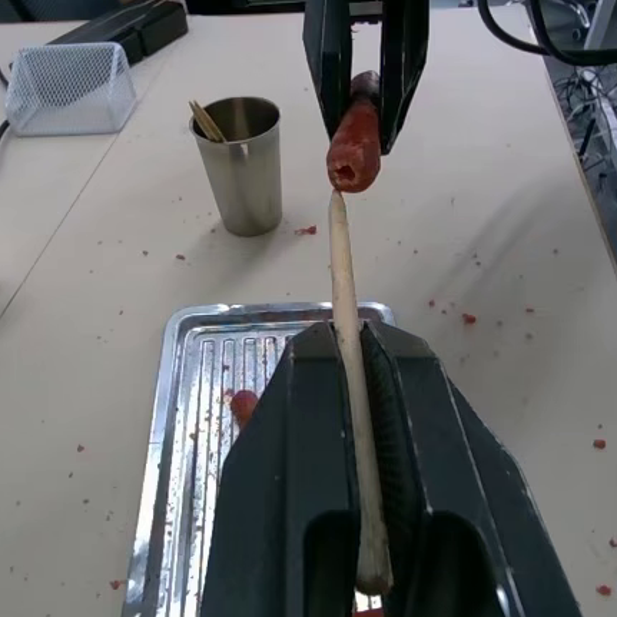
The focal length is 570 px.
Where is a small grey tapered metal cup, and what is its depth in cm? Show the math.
Pixel: (241, 166)
Opposite edges: (234, 97), (237, 233)
Size in pixels = √((237 − 234)² + (233 − 97)²) = 136 px
Real size ≈ 9.3 cm
Distance from the camera = focal length × real size / size in pixels = 570 × 9.3 / 136 = 39.0 cm
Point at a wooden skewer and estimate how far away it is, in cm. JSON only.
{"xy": [374, 567], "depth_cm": 6.5}
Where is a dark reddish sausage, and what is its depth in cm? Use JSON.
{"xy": [355, 152], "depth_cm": 15.2}
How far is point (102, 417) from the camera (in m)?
0.31
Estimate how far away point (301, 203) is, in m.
0.43
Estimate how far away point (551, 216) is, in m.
0.39
